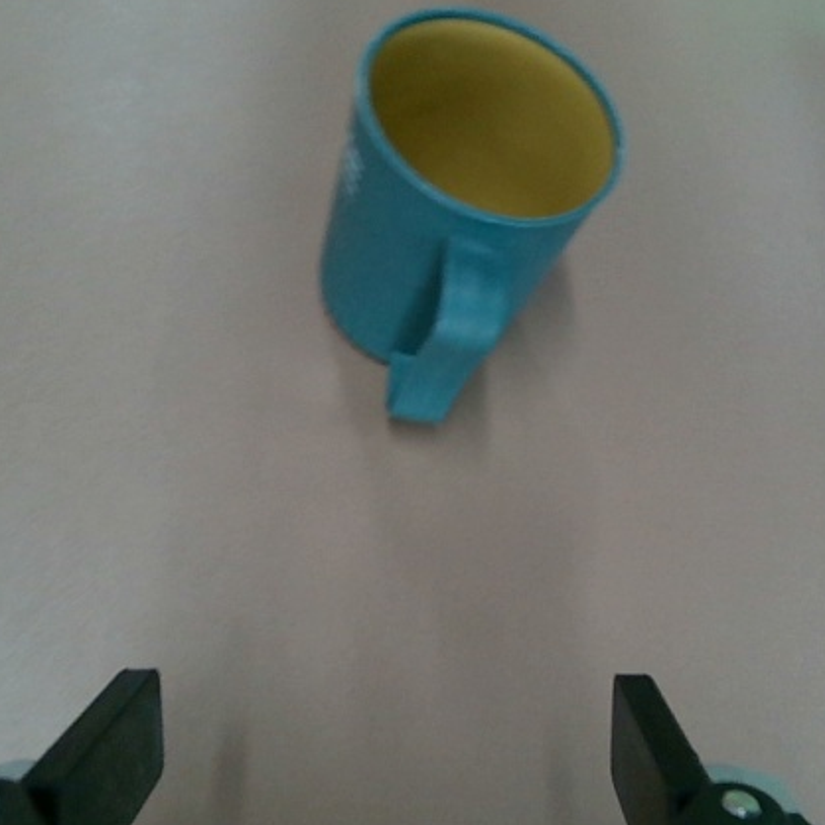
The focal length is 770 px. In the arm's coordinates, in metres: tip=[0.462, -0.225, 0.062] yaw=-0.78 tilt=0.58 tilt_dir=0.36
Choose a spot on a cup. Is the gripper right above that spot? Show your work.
Cup: at (482, 150)
Going straight down, the gripper lands at: (343, 704)
Offset right in the picture ~ 0.035 m
Offset up in the picture ~ 0.177 m
Picture right, in the arm's axes = (cos(yaw), sin(yaw)) = (cos(-0.78), sin(-0.78)) = (0.711, -0.703)
Picture up, in the arm's axes = (-sin(yaw), cos(yaw)) = (0.703, 0.711)
Move = offset right * picture right + offset up * picture up = 0.035 * (0.711, -0.703) + 0.177 * (0.703, 0.711) = (0.149, 0.101) m
New position = tip + move = (0.462, -0.225) + (0.149, 0.101) = (0.611, -0.124) m
Distance to move = sqrt(0.149**2 + 0.101**2) = 0.180 m
Lined up (within 0.02 m)? 0.180 >= 0.02, so no
